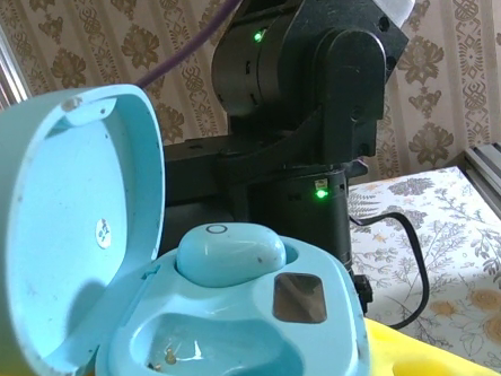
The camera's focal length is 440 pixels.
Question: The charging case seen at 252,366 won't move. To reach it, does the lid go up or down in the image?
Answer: down

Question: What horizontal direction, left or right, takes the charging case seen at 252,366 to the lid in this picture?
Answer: left

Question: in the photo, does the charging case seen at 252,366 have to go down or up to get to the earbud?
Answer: up

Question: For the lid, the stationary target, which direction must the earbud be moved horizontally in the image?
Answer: left

